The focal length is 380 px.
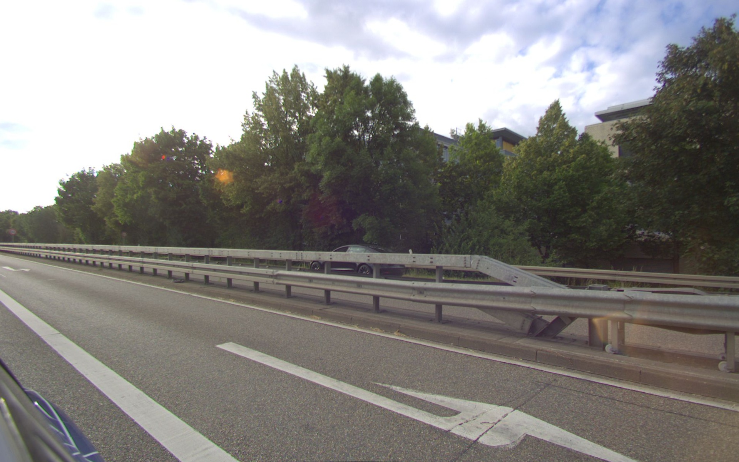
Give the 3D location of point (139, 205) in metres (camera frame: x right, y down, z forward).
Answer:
(-23.55, -2.47, 40.43)

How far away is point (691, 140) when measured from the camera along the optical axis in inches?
504

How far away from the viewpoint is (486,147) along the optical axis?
1337 inches

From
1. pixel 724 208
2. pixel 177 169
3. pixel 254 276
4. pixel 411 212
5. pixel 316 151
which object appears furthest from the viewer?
pixel 177 169

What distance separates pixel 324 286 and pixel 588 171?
20.8m

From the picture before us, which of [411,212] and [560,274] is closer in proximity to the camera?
[560,274]

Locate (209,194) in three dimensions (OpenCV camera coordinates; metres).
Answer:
(-13.12, -2.93, 32.68)

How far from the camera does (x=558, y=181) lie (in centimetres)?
2293

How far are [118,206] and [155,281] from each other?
3538 cm

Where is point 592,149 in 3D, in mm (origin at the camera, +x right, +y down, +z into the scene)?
(13508, -4633, 22703)

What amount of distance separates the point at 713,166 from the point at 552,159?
440 inches

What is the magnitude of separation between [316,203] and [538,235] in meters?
13.8

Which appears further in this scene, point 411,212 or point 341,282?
point 411,212

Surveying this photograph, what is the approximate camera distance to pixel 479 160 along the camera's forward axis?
108ft

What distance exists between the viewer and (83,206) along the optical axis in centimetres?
5730

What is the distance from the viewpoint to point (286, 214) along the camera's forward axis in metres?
27.7

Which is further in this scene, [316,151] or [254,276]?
[316,151]

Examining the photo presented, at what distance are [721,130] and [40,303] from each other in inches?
777

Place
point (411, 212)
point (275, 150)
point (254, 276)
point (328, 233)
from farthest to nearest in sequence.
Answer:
point (275, 150), point (328, 233), point (411, 212), point (254, 276)

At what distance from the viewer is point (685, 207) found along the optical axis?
1352cm

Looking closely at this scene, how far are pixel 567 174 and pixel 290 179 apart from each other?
1674 centimetres

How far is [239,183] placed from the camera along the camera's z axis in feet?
90.7

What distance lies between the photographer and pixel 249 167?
2639 cm
